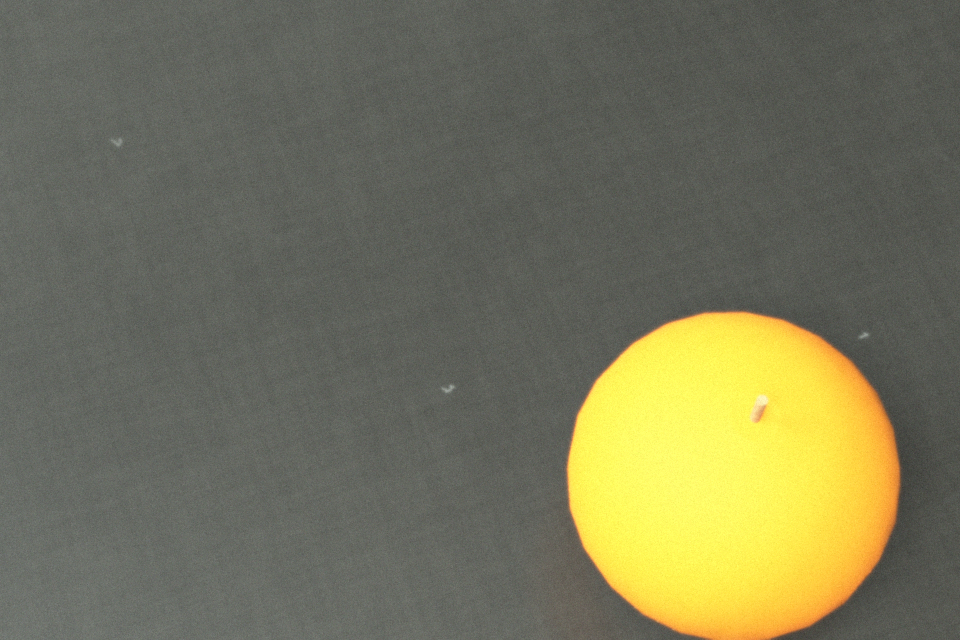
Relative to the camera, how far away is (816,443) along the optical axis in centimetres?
39.1

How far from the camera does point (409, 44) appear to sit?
1.713ft

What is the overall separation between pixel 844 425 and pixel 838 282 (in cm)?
10.1

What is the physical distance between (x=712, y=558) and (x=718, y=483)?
0.056 ft

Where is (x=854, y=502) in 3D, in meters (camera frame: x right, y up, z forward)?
(0.084, -0.041, 0.393)

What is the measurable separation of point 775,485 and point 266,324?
16.0 centimetres

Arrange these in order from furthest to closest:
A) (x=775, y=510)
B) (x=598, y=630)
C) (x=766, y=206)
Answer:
1. (x=766, y=206)
2. (x=598, y=630)
3. (x=775, y=510)

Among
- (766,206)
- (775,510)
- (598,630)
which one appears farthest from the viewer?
(766,206)

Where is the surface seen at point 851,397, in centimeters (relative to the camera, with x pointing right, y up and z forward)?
(8.6, -1.8, 40.1)

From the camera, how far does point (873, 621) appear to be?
17.60 inches

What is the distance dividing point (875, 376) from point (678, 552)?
113 millimetres

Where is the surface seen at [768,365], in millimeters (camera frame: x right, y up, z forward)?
(66, -10, 399)

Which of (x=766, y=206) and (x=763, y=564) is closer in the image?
(x=763, y=564)

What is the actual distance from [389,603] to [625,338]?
0.323 feet

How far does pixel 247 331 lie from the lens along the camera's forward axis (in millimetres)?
480

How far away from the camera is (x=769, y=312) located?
485mm

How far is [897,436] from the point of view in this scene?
0.469 m

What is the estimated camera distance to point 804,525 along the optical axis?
15.27 inches

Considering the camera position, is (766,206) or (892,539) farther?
(766,206)

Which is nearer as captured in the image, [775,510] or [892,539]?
[775,510]

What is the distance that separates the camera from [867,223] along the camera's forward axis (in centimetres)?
49.8

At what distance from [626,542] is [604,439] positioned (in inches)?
0.95

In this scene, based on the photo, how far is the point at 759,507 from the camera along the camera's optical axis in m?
0.387
